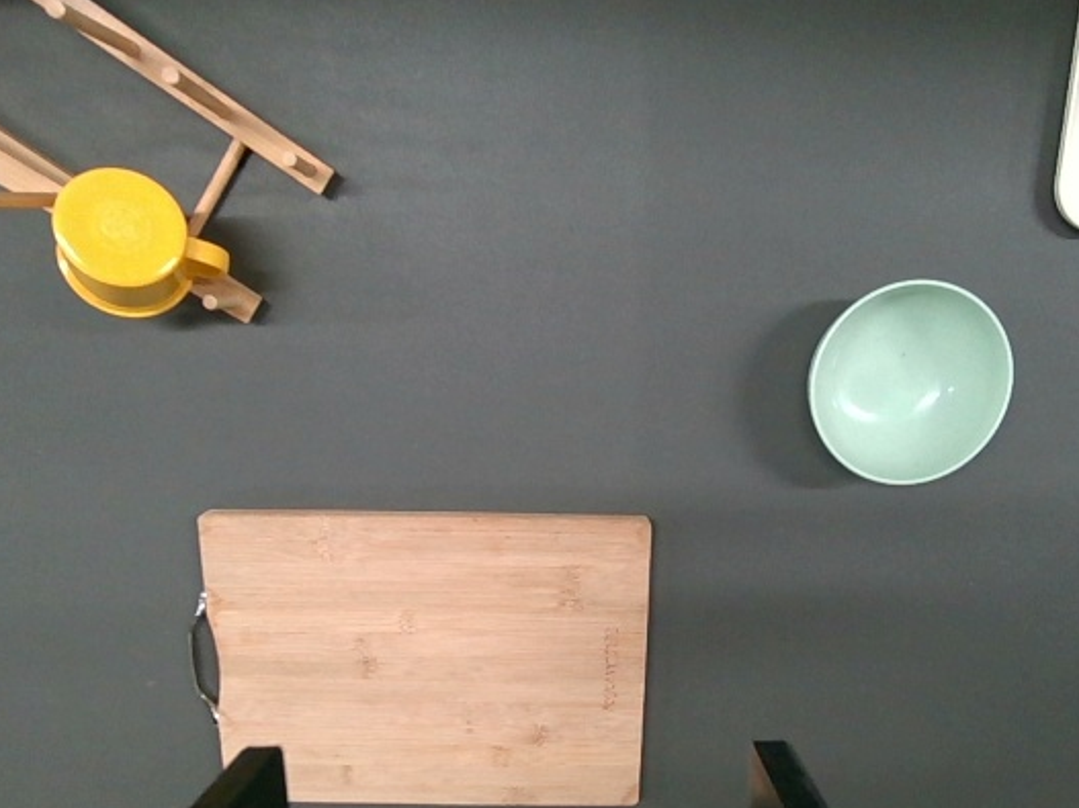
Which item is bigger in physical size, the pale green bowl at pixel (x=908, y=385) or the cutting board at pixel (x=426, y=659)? cutting board
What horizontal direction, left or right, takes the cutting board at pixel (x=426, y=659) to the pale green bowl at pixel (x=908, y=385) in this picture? right
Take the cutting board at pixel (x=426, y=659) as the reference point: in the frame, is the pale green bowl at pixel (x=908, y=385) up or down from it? up
